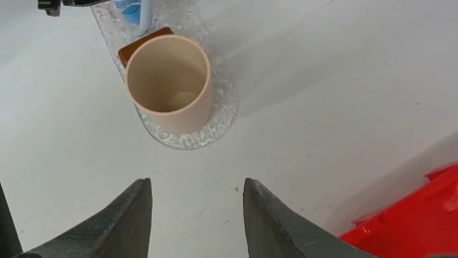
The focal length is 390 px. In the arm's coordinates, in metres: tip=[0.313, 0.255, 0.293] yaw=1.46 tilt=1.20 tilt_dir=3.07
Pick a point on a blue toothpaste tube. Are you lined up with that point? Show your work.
Blue toothpaste tube: pixel (133, 7)
Where the gripper would land if it went straight down: (229, 237)
Gap right in the image ≈ -0.099 m
Gap up in the image ≈ 0.253 m
Image right, in the arm's axes = (cos(yaw), sin(yaw)) = (cos(1.46), sin(1.46)) = (0.111, 0.994)
Image up, in the arm's axes = (-sin(yaw), cos(yaw)) = (-0.994, 0.111)
Move = gap right × image right + gap up × image up = -0.099 × (0.111, 0.994) + 0.253 × (-0.994, 0.111) = (-0.262, -0.070) m
Target = tip + move = (0.313, 0.255) + (-0.262, -0.070) = (0.051, 0.185) m
Distance to move = √((-0.262)² + (-0.070)²) = 0.271 m
Lined up (within 0.02 m)? 0.271 ≥ 0.02, so no
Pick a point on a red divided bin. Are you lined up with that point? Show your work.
Red divided bin: pixel (443, 211)
Where the gripper would land if it went straight down: (229, 237)
Gap right in the image ≈ 0.217 m
Gap up in the image ≈ 0.020 m
Image right, in the arm's axes = (cos(yaw), sin(yaw)) = (cos(1.46), sin(1.46)) = (0.111, 0.994)
Image up, in the arm's axes = (-sin(yaw), cos(yaw)) = (-0.994, 0.111)
Move = gap right × image right + gap up × image up = 0.217 × (0.111, 0.994) + 0.020 × (-0.994, 0.111) = (0.004, 0.218) m
Target = tip + move = (0.313, 0.255) + (0.004, 0.218) = (0.317, 0.473) m
Distance to move = √(0.004² + 0.218²) = 0.218 m
Lined up (within 0.02 m)? 0.218 ≥ 0.02, so no
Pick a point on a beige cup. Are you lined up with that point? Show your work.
Beige cup: pixel (168, 81)
Where the gripper would land if it went straight down: (229, 237)
Gap right in the image ≈ -0.058 m
Gap up in the image ≈ 0.162 m
Image right, in the arm's axes = (cos(yaw), sin(yaw)) = (cos(1.46), sin(1.46)) = (0.111, 0.994)
Image up, in the arm's axes = (-sin(yaw), cos(yaw)) = (-0.994, 0.111)
Move = gap right × image right + gap up × image up = -0.058 × (0.111, 0.994) + 0.162 × (-0.994, 0.111) = (-0.167, -0.040) m
Target = tip + move = (0.313, 0.255) + (-0.167, -0.040) = (0.146, 0.215) m
Distance to move = √((-0.167)² + (-0.040)²) = 0.172 m
Lined up (within 0.02 m)? 0.172 ≥ 0.02, so no
